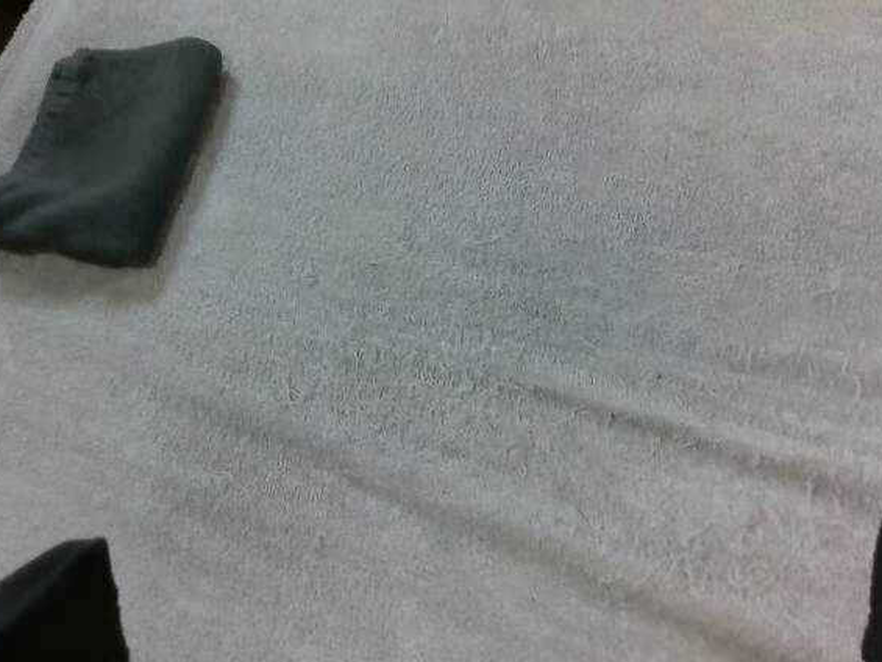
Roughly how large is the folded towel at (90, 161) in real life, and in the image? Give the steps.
Real size: about 14.7 cm
Opposite edges: (54, 254), (136, 49)
Apparent size = sqrt((136 - 54)^2 + (254 - 49)^2) = 221 px
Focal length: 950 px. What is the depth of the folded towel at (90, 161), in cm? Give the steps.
Depth = focal length * real size / apparent size = 950 * 14.7 / 221 = 63.2 cm
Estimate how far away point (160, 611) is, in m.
0.485
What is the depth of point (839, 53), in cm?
44.1
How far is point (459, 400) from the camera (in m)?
0.469
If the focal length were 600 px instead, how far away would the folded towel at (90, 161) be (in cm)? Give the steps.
Depth = focal length * real size / apparent size = 600 * 14.7 / 221 = 39.9 cm
